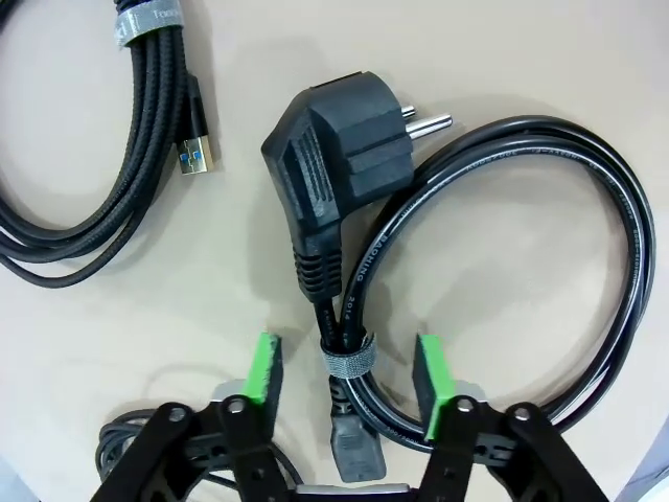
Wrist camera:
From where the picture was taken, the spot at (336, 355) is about 5.2 inches away.
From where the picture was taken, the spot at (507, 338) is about 5.8 inches away.
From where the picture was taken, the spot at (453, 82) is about 4.4 inches away.
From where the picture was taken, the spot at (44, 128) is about 4.7 inches away.
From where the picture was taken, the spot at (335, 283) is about 4.7 inches away.
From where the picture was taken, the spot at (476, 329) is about 5.7 inches away.
